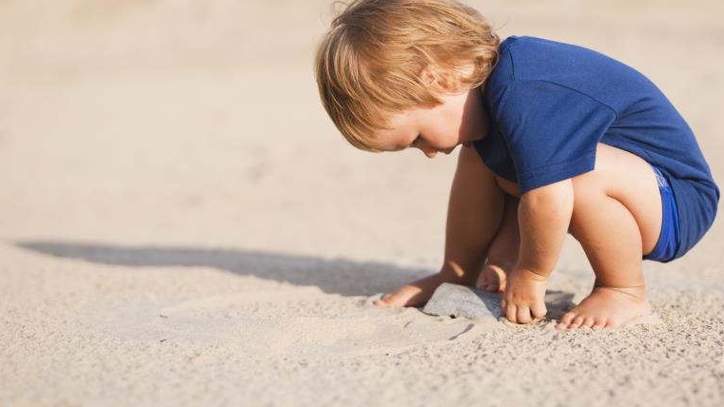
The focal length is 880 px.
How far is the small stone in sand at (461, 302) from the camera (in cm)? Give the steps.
Edges: (425, 304), (501, 311)
Real span ≈ 20.6 cm
Span in the image = √((501 - 425)² + (311 - 304)²) = 76 px
Distance = focal length × real span / span in the image = 880 × 20.6 / 76 = 238.5 cm
